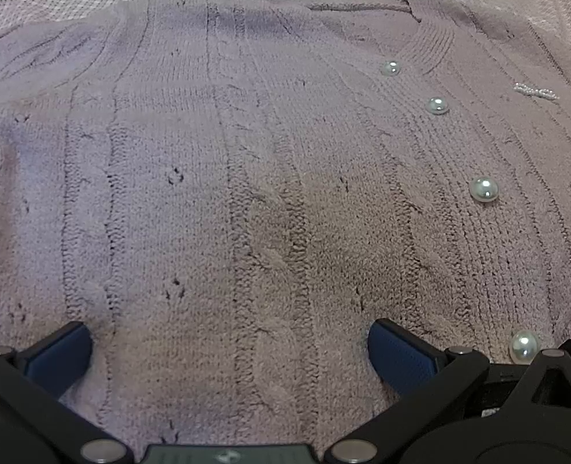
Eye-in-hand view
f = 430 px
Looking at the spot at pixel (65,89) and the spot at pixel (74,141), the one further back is the spot at pixel (65,89).
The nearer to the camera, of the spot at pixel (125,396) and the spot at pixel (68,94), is the spot at pixel (125,396).
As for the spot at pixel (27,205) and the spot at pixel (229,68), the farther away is the spot at pixel (229,68).
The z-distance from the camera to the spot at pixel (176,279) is 14.8 cm.
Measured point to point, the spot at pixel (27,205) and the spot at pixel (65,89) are 9.2 cm apart.
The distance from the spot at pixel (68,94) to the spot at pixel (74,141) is 4.8 cm.
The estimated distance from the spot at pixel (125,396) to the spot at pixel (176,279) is 4.5 cm.
